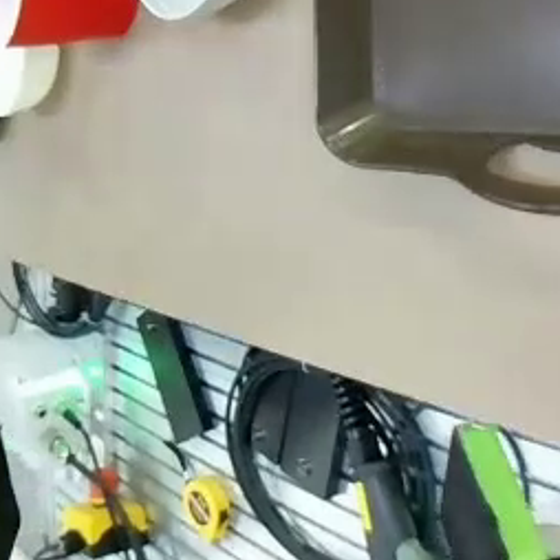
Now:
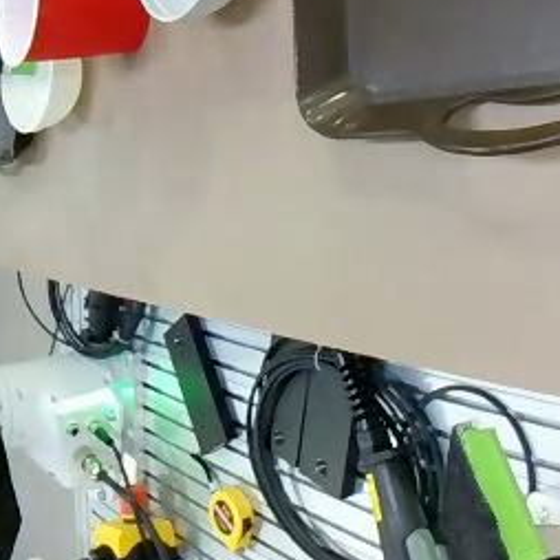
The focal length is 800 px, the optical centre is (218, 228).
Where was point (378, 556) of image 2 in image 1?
[363, 558]
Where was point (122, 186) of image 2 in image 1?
[104, 178]
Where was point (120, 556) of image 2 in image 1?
[91, 542]
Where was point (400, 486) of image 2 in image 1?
[390, 496]
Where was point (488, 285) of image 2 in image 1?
[516, 333]
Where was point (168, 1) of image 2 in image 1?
out of view
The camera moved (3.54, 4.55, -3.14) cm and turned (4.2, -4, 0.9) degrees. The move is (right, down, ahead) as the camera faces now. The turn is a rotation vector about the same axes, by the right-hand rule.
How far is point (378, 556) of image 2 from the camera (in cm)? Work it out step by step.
In image 1: (363, 558)
Lens distortion: too large to triangulate
Depth ~ 65.9 cm
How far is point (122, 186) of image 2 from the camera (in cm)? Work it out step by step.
In image 1: (104, 178)
Lens distortion: small
Without the rotation = (104, 178) rotated by (-4.2, 4, -0.9) degrees = (160, 238)
Shift in y = 238 - 186 = 52 px
Pixels from centre = 238 - 228 = 10 px
Depth = (focal length * move down - pixels from centre * move ahead) / shift = (800 * 4.55 - 10 * (-3.14)) / 52 = (3640 - (-31.4)) / 52 = 3671.4 / 52 = 70.6 cm
